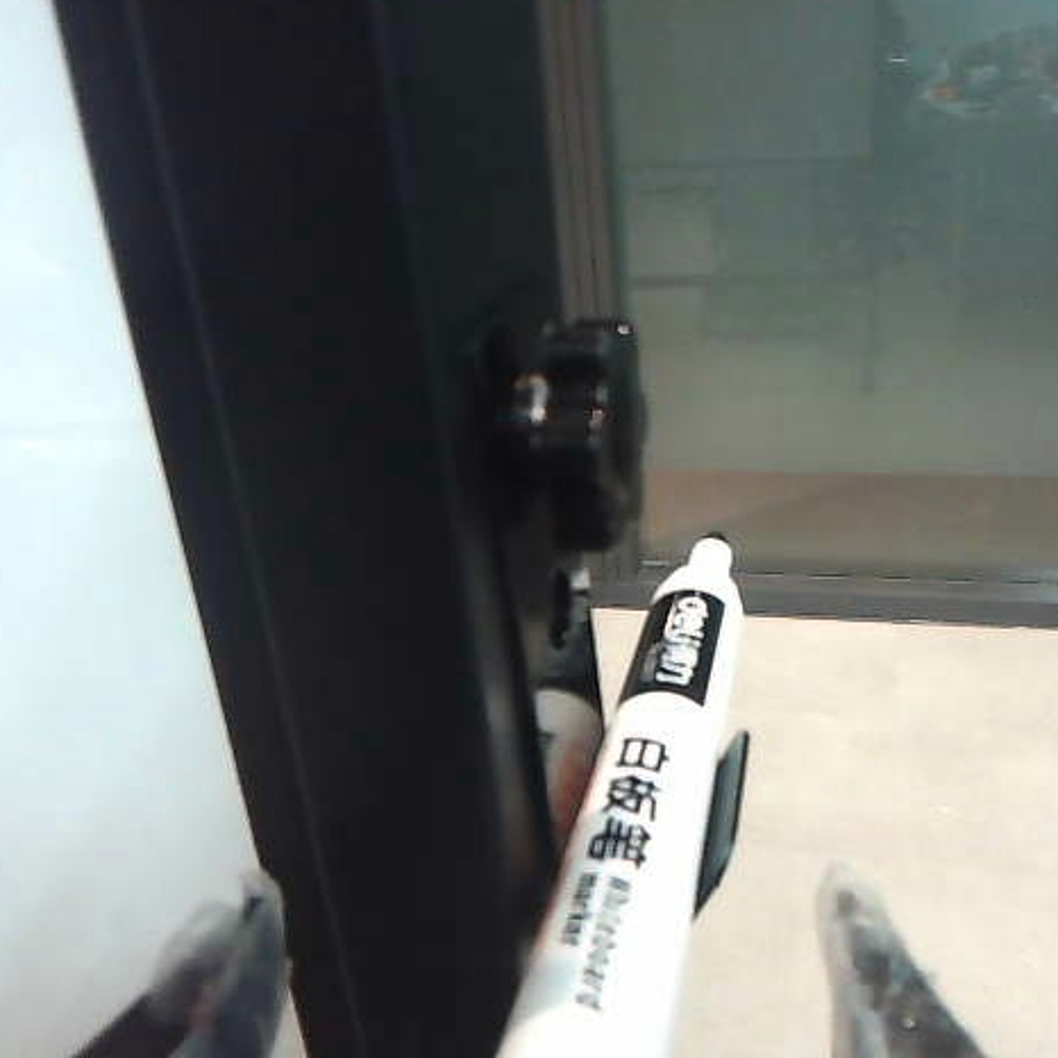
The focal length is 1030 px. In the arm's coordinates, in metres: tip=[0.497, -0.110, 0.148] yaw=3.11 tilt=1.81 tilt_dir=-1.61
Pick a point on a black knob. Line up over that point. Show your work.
Black knob: pixel (573, 412)
Going straight down, the gripper lands at: (559, 986)
Offset right in the picture ≈ 0.002 m
Offset up in the picture ≈ 0.018 m
Picture right, in the arm's axes = (cos(yaw), sin(yaw)) = (cos(3.11), sin(3.11)) = (-1.000, 0.032)
Picture up, in the arm's axes = (-sin(yaw), cos(yaw)) = (-0.032, -1.000)
Move = offset right * picture right + offset up * picture up = 0.002 * (-1.000, 0.032) + 0.018 * (-0.032, -1.000) = (-0.003, -0.018) m
Target = tip + move = (0.497, -0.110) + (-0.003, -0.018) = (0.494, -0.128) m
Length of the move = sqrt((-0.003)^2 + (-0.018)^2) = 0.018 m
Lined up already (within 0.02 m)? 0.018 < 0.02, so yes
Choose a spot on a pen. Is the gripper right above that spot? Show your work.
Pen: pixel (650, 809)
Going straight down, the gripper lands at: (559, 986)
Offset right in the picture ≈ 0.008 m
Offset up in the picture ≈ 0.024 m
Picture right, in the arm's axes = (cos(yaw), sin(yaw)) = (cos(3.11), sin(3.11)) = (-1.000, 0.032)
Picture up, in the arm's axes = (-sin(yaw), cos(yaw)) = (-0.032, -1.000)
Move = offset right * picture right + offset up * picture up = 0.008 * (-1.000, 0.032) + 0.024 * (-0.032, -1.000) = (-0.009, -0.024) m
Target = tip + move = (0.497, -0.110) + (-0.009, -0.024) = (0.488, -0.134) m
Length of the move = sqrt((-0.009)^2 + (-0.024)^2) = 0.026 m
Lined up (within 0.02 m)? 0.026 >= 0.02, so no
